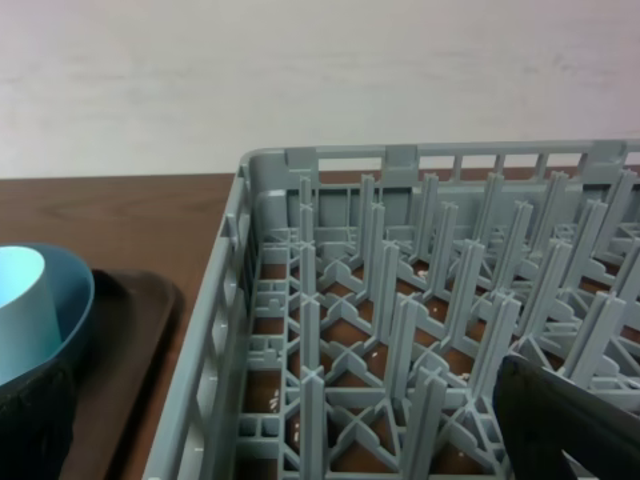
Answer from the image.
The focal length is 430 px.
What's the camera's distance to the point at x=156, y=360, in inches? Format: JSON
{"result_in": 12.2}
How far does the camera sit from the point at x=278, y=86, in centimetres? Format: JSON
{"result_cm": 54.8}
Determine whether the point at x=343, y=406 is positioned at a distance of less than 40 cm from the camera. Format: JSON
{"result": true}
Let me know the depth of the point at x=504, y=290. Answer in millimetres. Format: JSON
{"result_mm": 374}
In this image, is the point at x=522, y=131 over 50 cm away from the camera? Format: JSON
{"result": true}
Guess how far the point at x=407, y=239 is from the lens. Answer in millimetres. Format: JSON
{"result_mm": 441}
